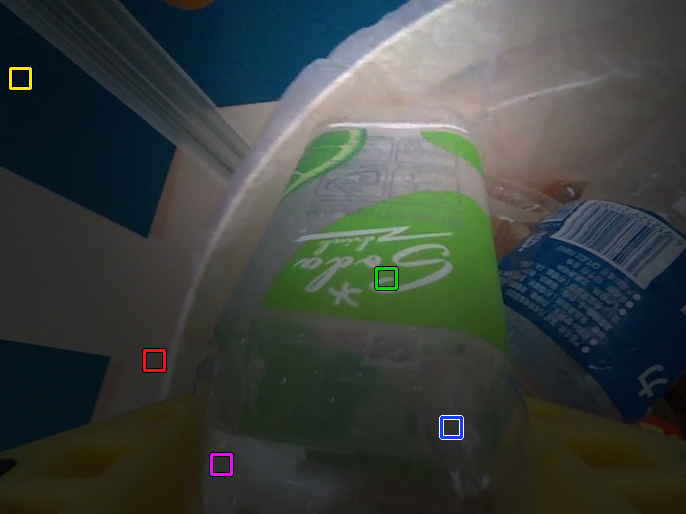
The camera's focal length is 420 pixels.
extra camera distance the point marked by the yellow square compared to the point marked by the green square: 0.201 meters
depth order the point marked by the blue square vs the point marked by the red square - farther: The point marked by the red square
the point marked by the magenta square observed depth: 0.063 meters
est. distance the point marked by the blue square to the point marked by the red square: 0.393 meters
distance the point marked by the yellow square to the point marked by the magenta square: 0.333 meters
